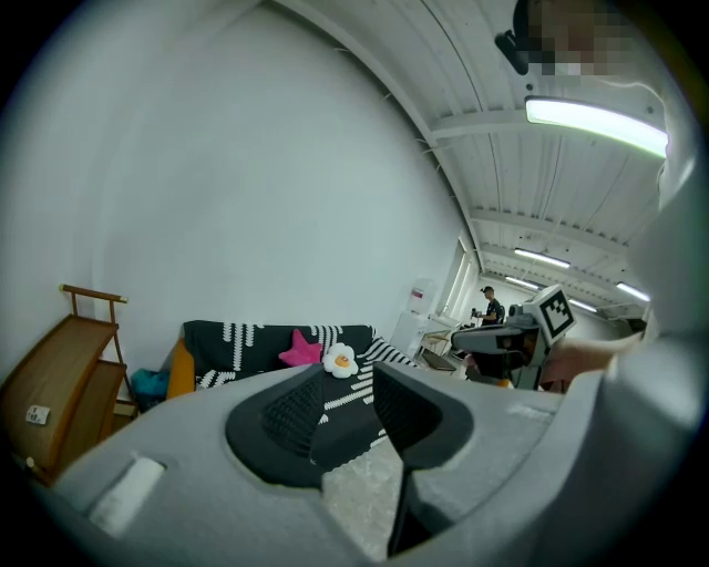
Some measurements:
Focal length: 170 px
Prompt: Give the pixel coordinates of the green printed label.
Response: I can't find the green printed label in this picture.

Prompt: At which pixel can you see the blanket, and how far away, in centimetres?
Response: (239,342), 84 cm

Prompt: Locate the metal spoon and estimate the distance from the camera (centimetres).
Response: This image doesn't seem to have a metal spoon in it.

